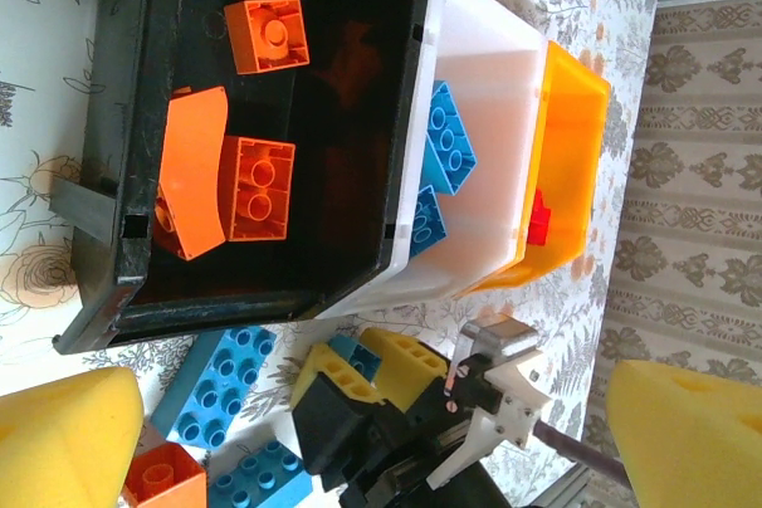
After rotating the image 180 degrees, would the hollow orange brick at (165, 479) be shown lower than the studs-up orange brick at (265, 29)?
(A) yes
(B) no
(B)
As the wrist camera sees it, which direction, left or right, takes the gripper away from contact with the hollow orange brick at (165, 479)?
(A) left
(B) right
(B)
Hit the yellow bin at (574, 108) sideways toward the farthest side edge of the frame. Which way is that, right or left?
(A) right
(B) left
(B)
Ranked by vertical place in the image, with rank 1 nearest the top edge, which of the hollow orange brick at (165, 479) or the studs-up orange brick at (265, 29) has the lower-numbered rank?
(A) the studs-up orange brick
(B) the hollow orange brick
(A)
